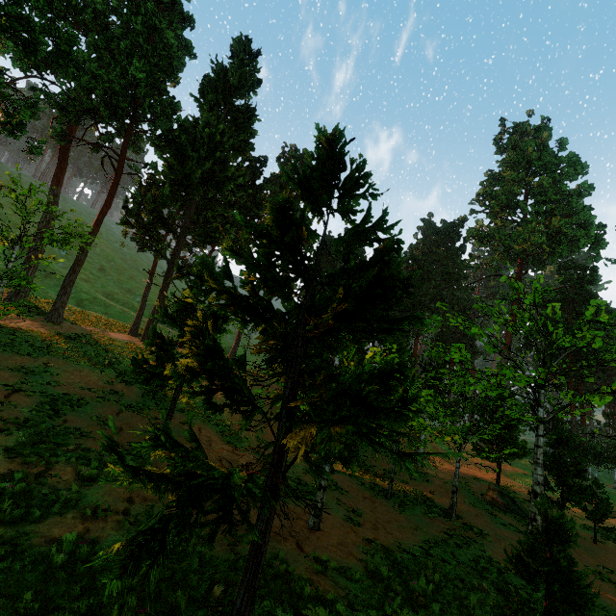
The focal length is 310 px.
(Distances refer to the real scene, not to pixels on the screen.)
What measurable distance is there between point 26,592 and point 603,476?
78.6 metres

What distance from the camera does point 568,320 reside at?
147 feet

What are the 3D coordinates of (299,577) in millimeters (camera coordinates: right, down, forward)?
(-190, 6237, 7141)

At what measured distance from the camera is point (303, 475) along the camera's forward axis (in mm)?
15977

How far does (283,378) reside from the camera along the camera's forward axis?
21.4 ft

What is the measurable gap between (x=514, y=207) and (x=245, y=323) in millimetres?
54881

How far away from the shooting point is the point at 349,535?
11609 millimetres

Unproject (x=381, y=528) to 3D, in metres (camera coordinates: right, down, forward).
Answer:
(3.21, 9.63, 13.43)

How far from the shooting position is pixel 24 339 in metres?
18.3

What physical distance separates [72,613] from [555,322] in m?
52.3

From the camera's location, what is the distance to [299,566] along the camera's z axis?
24.7 feet

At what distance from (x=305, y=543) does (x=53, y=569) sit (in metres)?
6.07

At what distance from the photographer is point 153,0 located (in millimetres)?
27203

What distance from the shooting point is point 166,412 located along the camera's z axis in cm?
1722

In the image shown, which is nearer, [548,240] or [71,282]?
[71,282]

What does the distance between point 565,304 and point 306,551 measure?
52757 mm

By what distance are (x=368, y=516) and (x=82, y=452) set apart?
12.2 metres

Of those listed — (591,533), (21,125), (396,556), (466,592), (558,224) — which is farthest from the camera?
(558,224)

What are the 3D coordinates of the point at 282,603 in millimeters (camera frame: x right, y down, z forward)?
(-499, 5788, 6023)

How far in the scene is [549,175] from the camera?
4738 cm

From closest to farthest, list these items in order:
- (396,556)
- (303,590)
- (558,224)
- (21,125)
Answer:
(303,590) < (396,556) < (21,125) < (558,224)

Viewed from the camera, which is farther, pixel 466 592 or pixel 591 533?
pixel 591 533
